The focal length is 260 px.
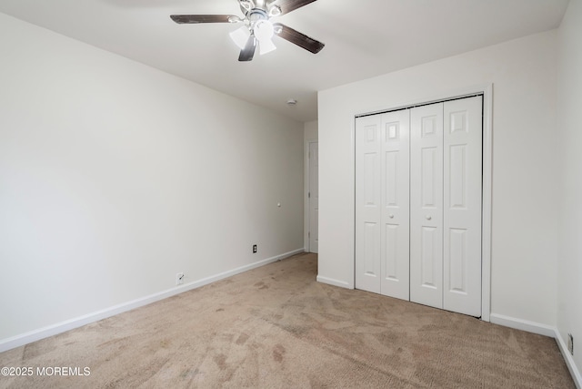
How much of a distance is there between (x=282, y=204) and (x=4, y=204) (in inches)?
128

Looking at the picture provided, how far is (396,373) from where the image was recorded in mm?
1720

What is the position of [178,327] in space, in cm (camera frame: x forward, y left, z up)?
(229, 97, -115)

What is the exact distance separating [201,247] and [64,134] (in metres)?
1.77

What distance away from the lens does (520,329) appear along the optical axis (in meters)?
2.22

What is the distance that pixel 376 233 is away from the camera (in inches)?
120

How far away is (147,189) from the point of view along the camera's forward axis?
279 centimetres

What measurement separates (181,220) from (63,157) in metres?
1.24

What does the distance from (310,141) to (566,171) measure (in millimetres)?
3564

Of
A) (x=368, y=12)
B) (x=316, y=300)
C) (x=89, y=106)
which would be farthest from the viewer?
(x=316, y=300)

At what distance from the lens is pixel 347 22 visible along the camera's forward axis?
2027mm

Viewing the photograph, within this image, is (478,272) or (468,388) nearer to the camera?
(468,388)

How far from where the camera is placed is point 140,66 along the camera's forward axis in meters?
2.71

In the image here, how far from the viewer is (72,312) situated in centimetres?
227

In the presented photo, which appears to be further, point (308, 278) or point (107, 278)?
point (308, 278)

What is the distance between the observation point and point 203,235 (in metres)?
3.33

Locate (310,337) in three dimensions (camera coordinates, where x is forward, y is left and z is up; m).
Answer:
(2.13, -0.16, -1.15)

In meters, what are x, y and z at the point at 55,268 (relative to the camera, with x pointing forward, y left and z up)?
(2.19, 1.95, -0.61)

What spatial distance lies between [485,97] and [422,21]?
940 millimetres

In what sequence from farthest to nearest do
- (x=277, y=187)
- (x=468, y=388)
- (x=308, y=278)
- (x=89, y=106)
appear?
1. (x=277, y=187)
2. (x=308, y=278)
3. (x=89, y=106)
4. (x=468, y=388)

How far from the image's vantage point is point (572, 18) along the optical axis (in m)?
1.73

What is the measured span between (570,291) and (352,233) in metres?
1.82
